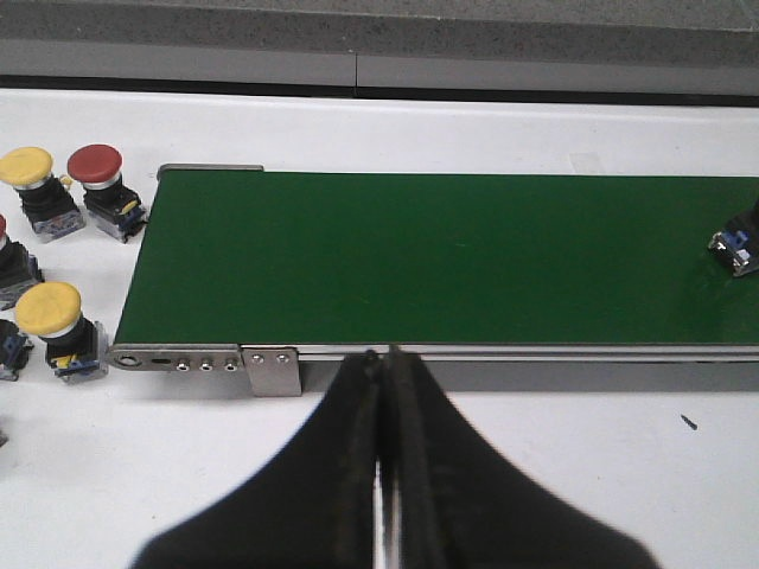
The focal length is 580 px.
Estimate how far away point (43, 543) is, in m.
0.35
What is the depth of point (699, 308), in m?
0.39
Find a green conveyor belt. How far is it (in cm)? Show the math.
Position in the image: (451, 254)
Edge pixels: (140, 257), (711, 258)
Size in pixels = √((711 − 140)² + (258 − 257)²) = 571 px
Real size ≈ 39.3 cm
Depth = focal length × real size ÷ size in pixels = 580 × 39.3 ÷ 571 = 39.9 cm
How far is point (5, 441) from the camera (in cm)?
38.1
